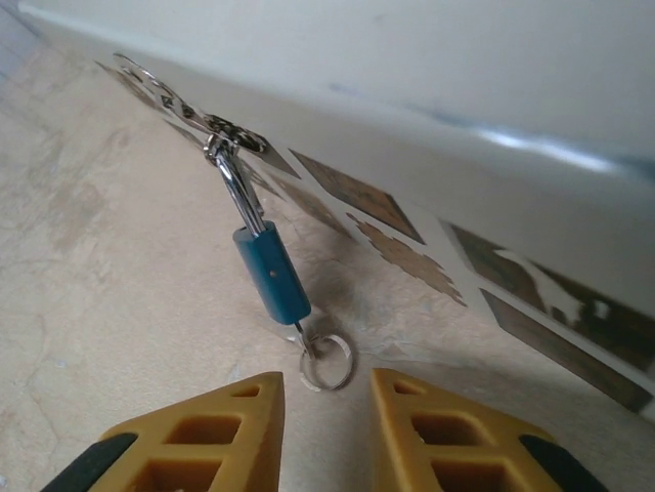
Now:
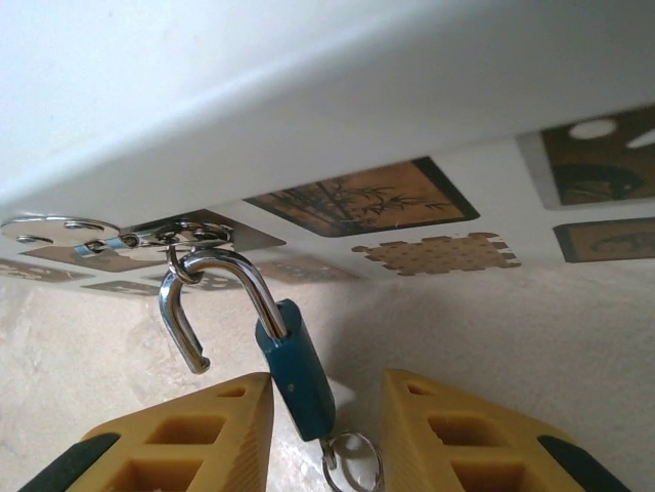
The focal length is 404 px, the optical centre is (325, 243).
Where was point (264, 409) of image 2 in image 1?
on the gripper
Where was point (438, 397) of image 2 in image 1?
on the gripper
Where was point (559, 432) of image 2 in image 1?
on the gripper
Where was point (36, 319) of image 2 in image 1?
[105, 235]
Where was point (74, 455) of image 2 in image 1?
on the gripper
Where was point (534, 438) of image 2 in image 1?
on the gripper
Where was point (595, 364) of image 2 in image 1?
out of view
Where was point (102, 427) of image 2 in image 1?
on the gripper
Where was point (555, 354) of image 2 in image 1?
out of view
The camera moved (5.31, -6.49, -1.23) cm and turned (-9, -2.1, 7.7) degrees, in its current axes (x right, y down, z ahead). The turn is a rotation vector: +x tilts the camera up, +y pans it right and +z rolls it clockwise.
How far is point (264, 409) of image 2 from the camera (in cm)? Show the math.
Same point in image 1: it moves with the camera, so can't triangulate
Depth by eye ≈ 8.3 cm
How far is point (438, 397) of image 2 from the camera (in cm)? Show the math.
Same point in image 1: it moves with the camera, so can't triangulate
Depth by eye ≈ 7.8 cm
